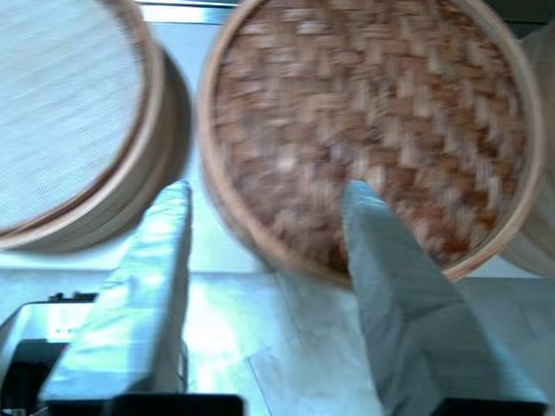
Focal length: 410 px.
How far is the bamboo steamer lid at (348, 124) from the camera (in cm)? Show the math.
Real size ≈ 26.5 cm
Opposite edges: (199, 124), (541, 124)
Size in the image = 541 - 199 = 342 px
Depth = focal length × real size / size in the image = 410 × 26.5 / 342 = 31.8 cm
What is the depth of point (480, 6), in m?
0.319
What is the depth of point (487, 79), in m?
0.321
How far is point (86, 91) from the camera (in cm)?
34.0
